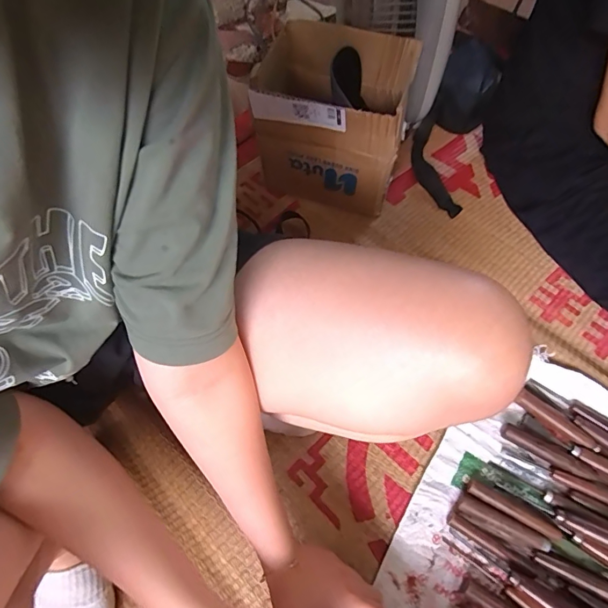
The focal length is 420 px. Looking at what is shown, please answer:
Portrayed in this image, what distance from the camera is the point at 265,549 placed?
39.6cm

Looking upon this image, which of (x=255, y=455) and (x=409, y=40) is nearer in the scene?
(x=255, y=455)

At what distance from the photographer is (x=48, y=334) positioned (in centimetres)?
29.5

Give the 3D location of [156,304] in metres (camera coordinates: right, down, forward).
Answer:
(-0.094, 0.000, 0.267)

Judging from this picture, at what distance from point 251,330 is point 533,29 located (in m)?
0.697

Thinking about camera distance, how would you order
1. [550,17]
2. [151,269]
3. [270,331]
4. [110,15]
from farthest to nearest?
1. [550,17]
2. [270,331]
3. [151,269]
4. [110,15]

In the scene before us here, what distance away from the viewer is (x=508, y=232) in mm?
760

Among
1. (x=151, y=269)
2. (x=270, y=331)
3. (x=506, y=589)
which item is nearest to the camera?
(x=151, y=269)

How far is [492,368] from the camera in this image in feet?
0.876

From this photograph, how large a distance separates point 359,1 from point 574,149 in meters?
0.438

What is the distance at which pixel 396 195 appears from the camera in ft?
2.699

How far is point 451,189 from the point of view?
0.813m

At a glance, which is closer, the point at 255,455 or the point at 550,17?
the point at 255,455

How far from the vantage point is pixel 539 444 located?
55.2 centimetres

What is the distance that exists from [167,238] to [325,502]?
1.365 ft

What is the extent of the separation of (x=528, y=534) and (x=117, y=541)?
459 millimetres

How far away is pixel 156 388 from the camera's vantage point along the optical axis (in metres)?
0.312

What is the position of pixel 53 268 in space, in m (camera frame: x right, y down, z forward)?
(-0.158, -0.022, 0.265)

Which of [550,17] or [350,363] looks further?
[550,17]

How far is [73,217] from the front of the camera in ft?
0.799

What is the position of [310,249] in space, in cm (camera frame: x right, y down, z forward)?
(0.5, -4.4, 34.3)

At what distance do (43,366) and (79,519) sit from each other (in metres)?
0.124

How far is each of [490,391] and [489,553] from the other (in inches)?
13.45
